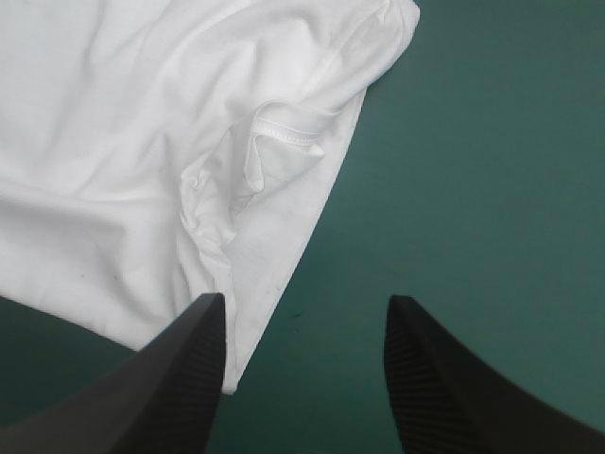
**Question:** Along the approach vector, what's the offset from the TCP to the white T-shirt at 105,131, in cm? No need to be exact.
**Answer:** 18 centimeters.

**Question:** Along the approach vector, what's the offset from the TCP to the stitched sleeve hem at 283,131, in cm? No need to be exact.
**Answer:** 17 centimeters.

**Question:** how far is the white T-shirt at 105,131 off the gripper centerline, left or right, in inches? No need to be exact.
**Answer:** Left 5 inches.

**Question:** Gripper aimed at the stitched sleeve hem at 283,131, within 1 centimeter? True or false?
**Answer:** False.

